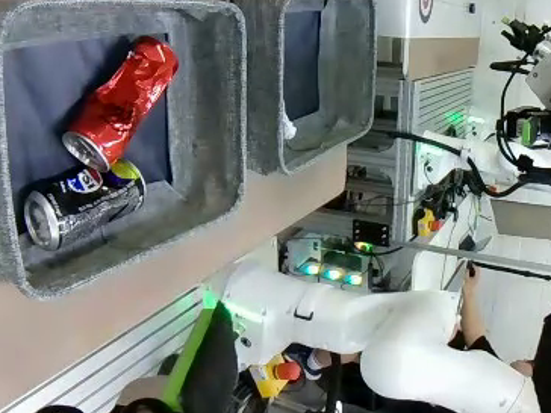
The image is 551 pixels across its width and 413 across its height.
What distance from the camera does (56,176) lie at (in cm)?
47.0

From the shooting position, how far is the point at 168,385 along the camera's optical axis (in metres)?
0.12

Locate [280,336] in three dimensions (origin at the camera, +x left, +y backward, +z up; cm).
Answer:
(-0.6, -94.6, -22.7)

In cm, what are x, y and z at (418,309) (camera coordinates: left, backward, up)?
(-22.8, -85.9, -16.8)

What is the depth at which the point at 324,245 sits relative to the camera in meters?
2.82

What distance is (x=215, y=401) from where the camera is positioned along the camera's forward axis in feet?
0.43

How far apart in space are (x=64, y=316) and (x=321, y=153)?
0.40 meters

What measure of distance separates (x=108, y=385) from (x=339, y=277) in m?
2.01

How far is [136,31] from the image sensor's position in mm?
516

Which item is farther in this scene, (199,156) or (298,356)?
(298,356)

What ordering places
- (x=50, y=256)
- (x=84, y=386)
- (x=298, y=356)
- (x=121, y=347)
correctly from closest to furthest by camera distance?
(x=50, y=256) → (x=84, y=386) → (x=121, y=347) → (x=298, y=356)

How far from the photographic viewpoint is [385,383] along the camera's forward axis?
77.4cm

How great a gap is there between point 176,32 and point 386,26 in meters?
1.28

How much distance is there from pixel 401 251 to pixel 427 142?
0.57 metres

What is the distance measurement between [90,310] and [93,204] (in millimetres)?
138

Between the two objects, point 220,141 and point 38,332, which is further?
point 220,141

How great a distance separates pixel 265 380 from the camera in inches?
41.93

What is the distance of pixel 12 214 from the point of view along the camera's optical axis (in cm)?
35.9

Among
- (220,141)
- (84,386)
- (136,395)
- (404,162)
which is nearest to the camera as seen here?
(136,395)

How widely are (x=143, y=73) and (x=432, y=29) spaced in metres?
1.62

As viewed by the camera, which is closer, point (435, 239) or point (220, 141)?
point (220, 141)

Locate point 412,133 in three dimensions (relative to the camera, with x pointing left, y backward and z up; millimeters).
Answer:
(-475, -1864, 254)

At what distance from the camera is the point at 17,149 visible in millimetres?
428
